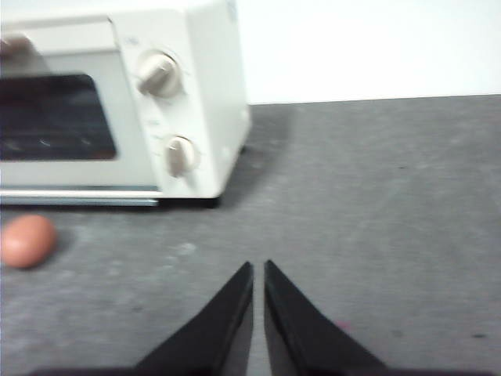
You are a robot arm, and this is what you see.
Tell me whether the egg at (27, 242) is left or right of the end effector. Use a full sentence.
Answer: With the gripper as reference, the egg at (27, 242) sits to the left.
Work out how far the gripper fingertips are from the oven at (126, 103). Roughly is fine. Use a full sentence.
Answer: The oven at (126, 103) is located 259 mm from the end effector's fingertips.
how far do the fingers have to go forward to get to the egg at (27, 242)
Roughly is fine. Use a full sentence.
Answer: Projected onto the approach axis, the distance from the fingertips to the egg at (27, 242) comes to 179 mm.
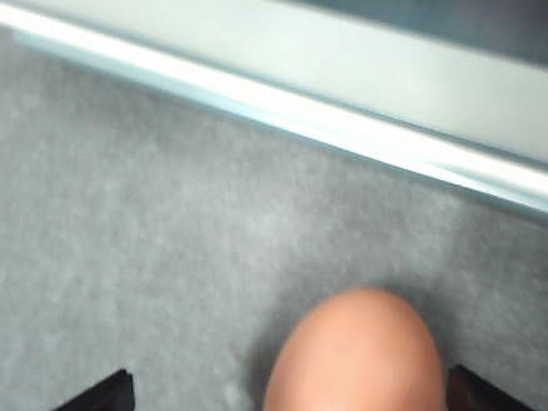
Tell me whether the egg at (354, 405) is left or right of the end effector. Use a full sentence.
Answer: With the gripper as reference, the egg at (354, 405) sits to the right.
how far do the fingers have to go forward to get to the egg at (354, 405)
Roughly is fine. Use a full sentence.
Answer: Projected onto the approach axis, the distance from the fingertips to the egg at (354, 405) comes to 6 mm.
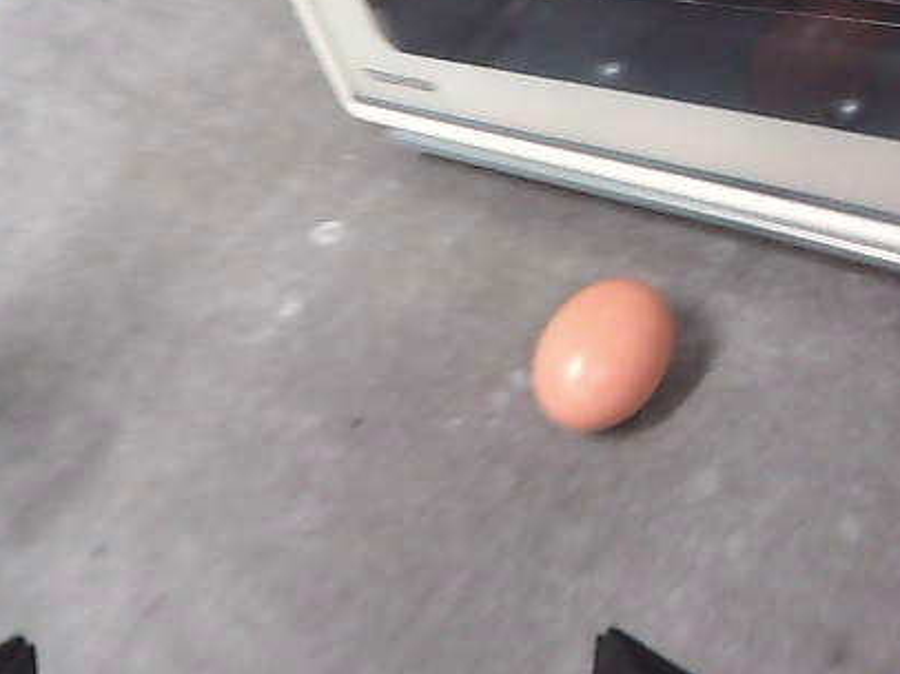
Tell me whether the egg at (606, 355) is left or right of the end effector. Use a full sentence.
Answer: With the gripper as reference, the egg at (606, 355) sits to the right.
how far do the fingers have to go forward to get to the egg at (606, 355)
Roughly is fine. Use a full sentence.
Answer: Projected onto the approach axis, the distance from the fingertips to the egg at (606, 355) comes to 220 mm.
